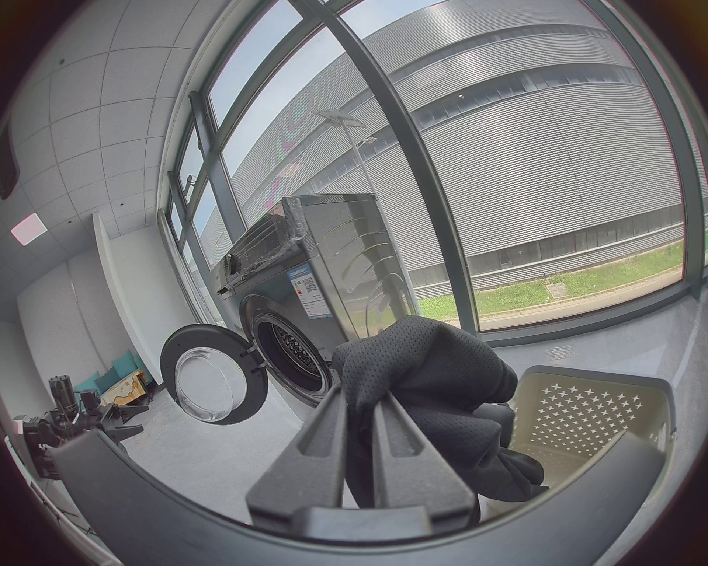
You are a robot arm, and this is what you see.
### Say which is nearer to the lens: the spot at pixel (472, 259) or the spot at pixel (208, 168).
The spot at pixel (472, 259)

### Say which is nearer to the lens: the spot at pixel (198, 308) or the spot at pixel (359, 164).
The spot at pixel (359, 164)

### Say which is nearer to the lens: the spot at pixel (337, 323) or the spot at pixel (497, 163).
The spot at pixel (337, 323)

### Estimate depth: the spot at pixel (450, 286). [millimetres] No need to be exact. Say it as you would aloud.
Eight hundred thirty millimetres

### How far is the spot at pixel (198, 308) from the spot at pixel (450, 286)? [millimetres] No need to be exact. Say it as you would aloud.
Three thousand nine hundred seventy-seven millimetres

### How far do you reckon the spot at pixel (497, 163) is from the spot at pixel (472, 259)? [millimetres] No need to be exact. Say it as you would aloud.
Four hundred one millimetres

### Straight-line distance, the spot at pixel (337, 323) to the spot at pixel (359, 164)? [millimetres] No need to be exact. Say it as you would aloud.
Seven hundred ninety-six millimetres

